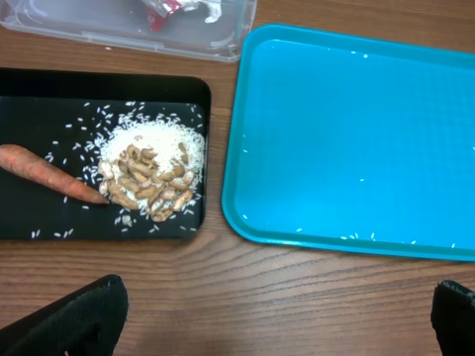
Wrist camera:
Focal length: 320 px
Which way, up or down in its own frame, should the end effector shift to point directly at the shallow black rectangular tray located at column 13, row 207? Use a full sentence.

In the gripper's own frame, the vertical direction toward the shallow black rectangular tray located at column 13, row 207 is down.

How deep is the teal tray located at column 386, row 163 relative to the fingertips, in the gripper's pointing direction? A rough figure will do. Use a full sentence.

Along the tool axis, the teal tray located at column 386, row 163 sits beyond the tool tip by 30 centimeters.

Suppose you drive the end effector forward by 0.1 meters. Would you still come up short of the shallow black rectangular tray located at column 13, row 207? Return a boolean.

True

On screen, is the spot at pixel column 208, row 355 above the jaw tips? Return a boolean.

False.

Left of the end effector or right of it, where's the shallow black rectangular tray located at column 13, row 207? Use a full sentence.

From the hand's current position, the shallow black rectangular tray located at column 13, row 207 is to the left.

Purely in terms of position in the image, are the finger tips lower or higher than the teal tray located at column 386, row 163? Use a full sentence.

In the image, the finger tips appear lower than the teal tray located at column 386, row 163.

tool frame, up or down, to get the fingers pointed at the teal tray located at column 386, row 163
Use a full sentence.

In the gripper's frame, the vertical direction toward the teal tray located at column 386, row 163 is down.

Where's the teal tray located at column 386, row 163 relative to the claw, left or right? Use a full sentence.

Measured against the claw, the teal tray located at column 386, row 163 lies right.

